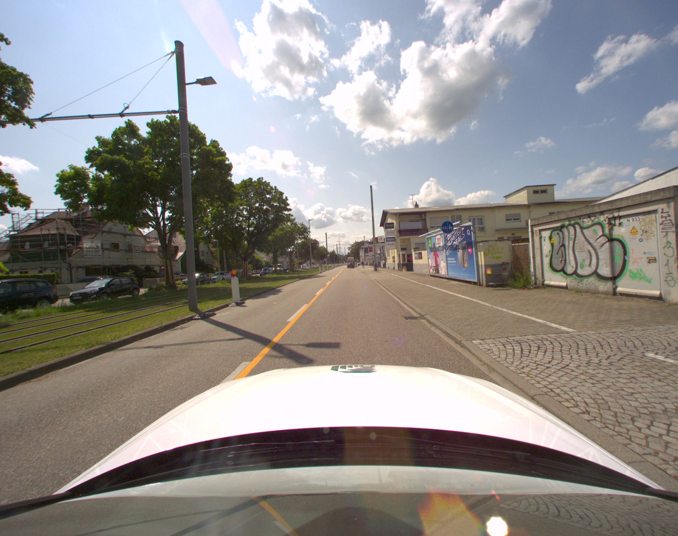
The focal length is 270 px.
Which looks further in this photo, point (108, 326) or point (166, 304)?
point (166, 304)

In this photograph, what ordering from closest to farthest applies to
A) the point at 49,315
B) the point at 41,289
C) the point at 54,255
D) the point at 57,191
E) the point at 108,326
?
the point at 108,326 → the point at 49,315 → the point at 41,289 → the point at 57,191 → the point at 54,255

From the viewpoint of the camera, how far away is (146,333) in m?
7.13

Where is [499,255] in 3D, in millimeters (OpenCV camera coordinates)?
(7300, -558, 11975)

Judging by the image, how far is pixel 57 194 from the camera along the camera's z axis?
18.3 m

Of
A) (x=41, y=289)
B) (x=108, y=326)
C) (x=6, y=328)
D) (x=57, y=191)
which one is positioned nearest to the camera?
(x=108, y=326)

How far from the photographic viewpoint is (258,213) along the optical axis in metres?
43.1

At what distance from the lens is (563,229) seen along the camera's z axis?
352 inches

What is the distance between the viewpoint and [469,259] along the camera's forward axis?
520 inches

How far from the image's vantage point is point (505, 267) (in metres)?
11.6

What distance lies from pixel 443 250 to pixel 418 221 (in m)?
19.3

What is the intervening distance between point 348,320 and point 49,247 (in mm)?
35782

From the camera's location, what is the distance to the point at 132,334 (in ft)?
22.0

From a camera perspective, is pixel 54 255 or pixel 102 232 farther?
pixel 102 232

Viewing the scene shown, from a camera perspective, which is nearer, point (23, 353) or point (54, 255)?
point (23, 353)

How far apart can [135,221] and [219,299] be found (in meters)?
11.5

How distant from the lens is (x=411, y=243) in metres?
33.7

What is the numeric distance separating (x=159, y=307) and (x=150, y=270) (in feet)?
101

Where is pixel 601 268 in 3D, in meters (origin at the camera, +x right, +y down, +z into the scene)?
(7.76, 0.01, 7.68)

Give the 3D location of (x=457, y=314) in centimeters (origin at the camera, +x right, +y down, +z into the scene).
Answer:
(307, 120, 693)

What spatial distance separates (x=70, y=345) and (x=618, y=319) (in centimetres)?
1145

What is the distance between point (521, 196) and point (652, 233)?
34789 millimetres

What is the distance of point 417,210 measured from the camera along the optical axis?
33949 millimetres
